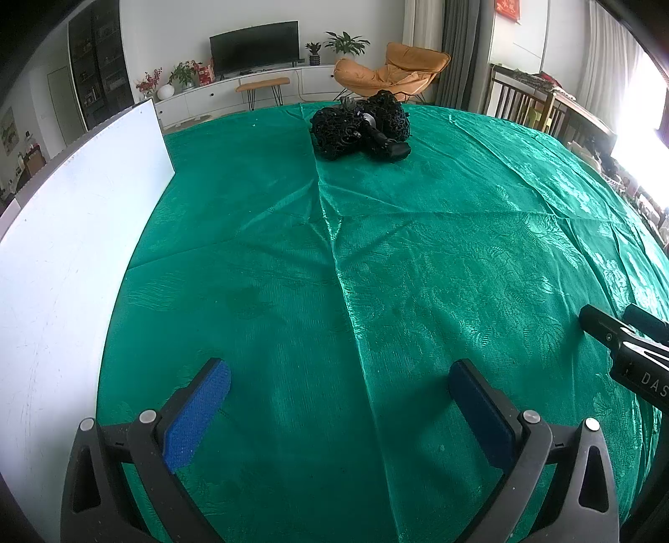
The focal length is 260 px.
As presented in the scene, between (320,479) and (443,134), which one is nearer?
(320,479)

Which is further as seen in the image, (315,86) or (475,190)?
(315,86)

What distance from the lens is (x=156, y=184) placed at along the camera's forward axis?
19.4cm

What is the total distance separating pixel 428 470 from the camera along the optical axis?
8.1 centimetres

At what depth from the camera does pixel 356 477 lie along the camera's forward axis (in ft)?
0.265

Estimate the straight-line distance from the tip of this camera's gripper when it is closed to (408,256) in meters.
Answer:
0.070

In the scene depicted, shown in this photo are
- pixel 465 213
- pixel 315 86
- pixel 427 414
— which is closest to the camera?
pixel 427 414

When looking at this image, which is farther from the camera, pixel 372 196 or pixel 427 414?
pixel 372 196

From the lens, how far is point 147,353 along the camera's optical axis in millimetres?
109

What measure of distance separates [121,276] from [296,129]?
0.256 meters

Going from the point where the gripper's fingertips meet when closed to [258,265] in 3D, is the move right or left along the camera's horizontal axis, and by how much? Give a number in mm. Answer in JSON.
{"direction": "left", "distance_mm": 46}

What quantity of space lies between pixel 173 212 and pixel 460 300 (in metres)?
0.226

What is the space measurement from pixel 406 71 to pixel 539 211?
178.1 cm

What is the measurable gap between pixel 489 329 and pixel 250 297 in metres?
0.128

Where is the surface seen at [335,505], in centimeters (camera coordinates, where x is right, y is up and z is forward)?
(-0.1, -8.5, 7.4)

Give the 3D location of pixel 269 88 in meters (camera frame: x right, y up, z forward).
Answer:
(-0.654, 1.902, 1.856)

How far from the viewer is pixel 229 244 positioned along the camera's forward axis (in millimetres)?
155

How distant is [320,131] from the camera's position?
21.4cm

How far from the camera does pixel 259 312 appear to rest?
0.413 ft

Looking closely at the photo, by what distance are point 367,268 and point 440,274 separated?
43 millimetres

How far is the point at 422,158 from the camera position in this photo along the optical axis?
225mm

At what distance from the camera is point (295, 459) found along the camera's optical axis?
8.5 cm

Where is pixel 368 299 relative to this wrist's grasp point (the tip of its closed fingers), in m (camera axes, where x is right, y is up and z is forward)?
(0.016, 0.029, 0.000)

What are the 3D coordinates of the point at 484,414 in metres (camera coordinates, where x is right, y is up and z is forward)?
(0.050, -0.044, 0.070)

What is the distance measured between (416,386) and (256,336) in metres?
0.078

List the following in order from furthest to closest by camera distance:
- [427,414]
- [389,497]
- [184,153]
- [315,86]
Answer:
[315,86] → [184,153] → [427,414] → [389,497]

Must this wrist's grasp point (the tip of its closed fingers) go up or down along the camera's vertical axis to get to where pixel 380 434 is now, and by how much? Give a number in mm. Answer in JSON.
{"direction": "down", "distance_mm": 25}
